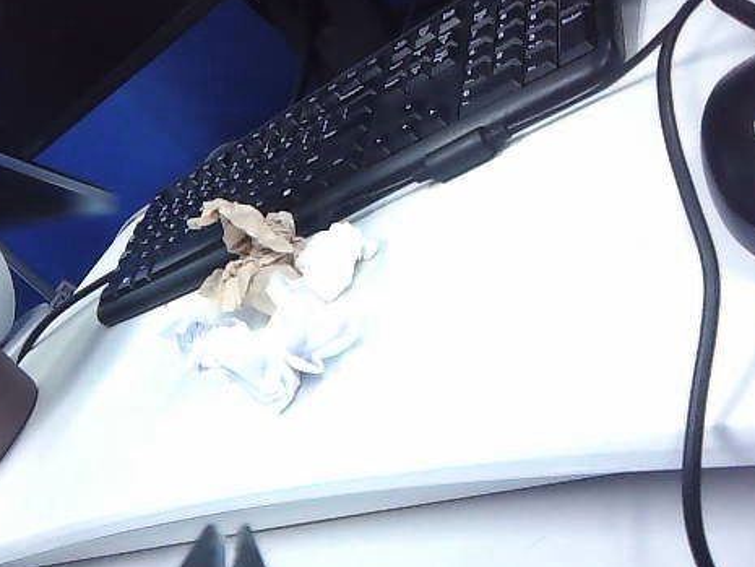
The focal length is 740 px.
On the wrist cam picture, the black mouse is away from where the fingers aim, vertically, by 2 millimetres up.
Depth-wise, along the approach, the black mouse lies in front of the fingers by 135 millimetres.
Relative to the gripper, the black mouse is on the right.
